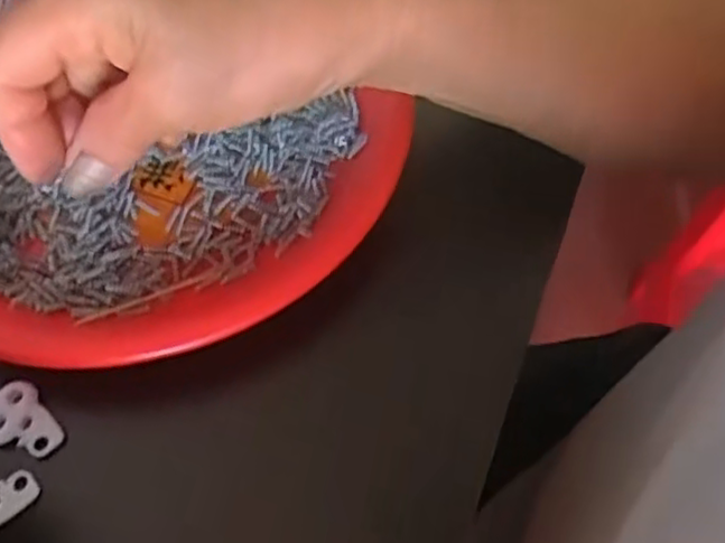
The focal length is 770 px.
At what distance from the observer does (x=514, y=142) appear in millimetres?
326

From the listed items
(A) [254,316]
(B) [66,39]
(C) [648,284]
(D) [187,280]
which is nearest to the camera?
(B) [66,39]

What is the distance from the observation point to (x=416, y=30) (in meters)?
0.252

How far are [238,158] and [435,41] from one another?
10.9 cm

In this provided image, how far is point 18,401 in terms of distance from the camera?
283 millimetres

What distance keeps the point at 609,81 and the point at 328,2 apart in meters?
0.116

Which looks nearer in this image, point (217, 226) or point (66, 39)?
point (66, 39)

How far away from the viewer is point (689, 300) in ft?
3.619

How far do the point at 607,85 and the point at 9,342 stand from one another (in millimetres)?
237

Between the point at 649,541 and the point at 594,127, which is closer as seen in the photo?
the point at 649,541

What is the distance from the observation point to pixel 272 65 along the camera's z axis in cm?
24.1

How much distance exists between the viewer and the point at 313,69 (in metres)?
0.248

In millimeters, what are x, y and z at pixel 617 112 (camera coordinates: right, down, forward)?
(100, -63, 297)

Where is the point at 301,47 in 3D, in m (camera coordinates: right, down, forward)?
(-0.019, -0.072, 0.243)

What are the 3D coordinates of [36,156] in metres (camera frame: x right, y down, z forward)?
(-0.112, -0.040, 0.264)

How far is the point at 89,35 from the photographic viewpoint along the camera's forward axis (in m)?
0.225

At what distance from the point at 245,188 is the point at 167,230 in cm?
3.6

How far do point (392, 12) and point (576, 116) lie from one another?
9.0 centimetres

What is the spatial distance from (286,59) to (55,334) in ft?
0.421

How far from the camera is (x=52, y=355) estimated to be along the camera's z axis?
10.66 inches

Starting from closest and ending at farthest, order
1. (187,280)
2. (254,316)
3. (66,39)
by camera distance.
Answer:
(66,39)
(254,316)
(187,280)

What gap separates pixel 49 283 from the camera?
298 millimetres

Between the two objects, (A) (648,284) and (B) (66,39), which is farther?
(A) (648,284)
